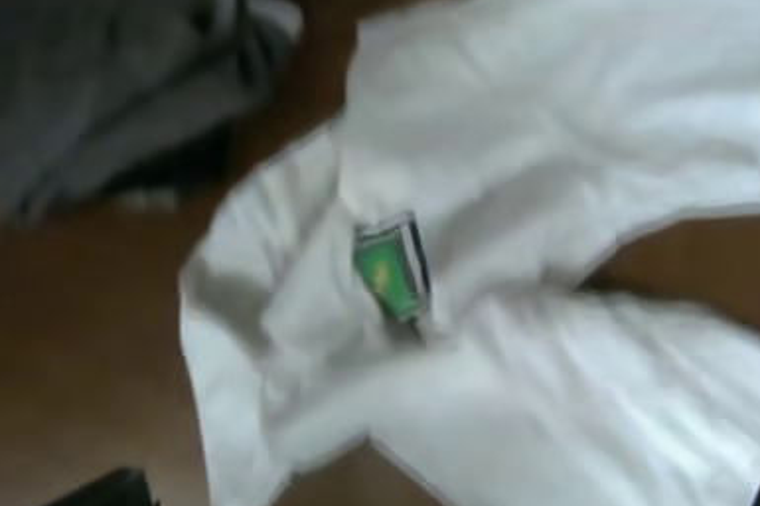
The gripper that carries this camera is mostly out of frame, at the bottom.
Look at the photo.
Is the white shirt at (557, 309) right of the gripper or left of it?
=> right
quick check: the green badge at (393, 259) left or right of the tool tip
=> left
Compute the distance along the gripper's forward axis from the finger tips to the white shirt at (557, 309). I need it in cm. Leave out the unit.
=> 27.1
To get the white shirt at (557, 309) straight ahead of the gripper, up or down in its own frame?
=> down
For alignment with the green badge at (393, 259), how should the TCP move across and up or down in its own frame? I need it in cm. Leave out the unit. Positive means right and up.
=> (-4.3, -11.2)
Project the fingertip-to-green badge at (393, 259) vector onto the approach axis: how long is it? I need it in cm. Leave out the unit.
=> 34.0
